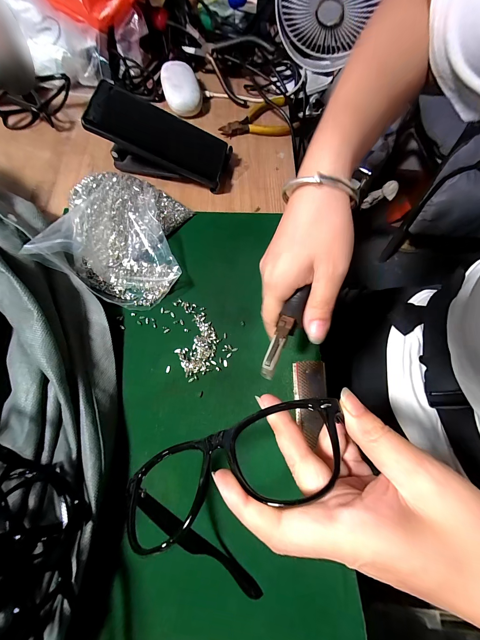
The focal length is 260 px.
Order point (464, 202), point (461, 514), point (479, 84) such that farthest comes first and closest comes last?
point (464, 202), point (479, 84), point (461, 514)

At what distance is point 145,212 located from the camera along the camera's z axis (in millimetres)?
314

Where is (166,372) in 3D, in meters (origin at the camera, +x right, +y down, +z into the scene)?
(-0.076, 0.054, 0.273)

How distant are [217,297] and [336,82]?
1.461 ft

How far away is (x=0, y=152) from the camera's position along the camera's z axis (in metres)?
0.367

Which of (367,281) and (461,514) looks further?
(367,281)

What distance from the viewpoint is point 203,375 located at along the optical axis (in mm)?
276

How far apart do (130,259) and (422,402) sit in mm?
357

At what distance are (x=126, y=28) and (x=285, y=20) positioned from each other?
24.7 centimetres

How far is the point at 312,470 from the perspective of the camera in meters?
0.140

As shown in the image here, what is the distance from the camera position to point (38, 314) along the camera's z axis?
0.227 meters

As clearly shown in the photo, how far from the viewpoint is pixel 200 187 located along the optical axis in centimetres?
36.2

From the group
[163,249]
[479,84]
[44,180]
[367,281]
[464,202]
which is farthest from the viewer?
[367,281]

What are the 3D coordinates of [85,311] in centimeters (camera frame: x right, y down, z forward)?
(-15.8, -0.9, 27.0)

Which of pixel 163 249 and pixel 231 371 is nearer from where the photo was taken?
pixel 231 371

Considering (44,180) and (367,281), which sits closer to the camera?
(44,180)

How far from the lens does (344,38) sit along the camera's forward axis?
410mm

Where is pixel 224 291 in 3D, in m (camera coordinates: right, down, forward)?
(-0.018, -0.034, 0.310)

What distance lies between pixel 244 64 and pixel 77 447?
1.852ft

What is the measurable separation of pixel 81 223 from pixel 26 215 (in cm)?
5.2

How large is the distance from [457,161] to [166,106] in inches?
36.10

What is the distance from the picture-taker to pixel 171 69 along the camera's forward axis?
401 millimetres

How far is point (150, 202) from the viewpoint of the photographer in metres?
0.320
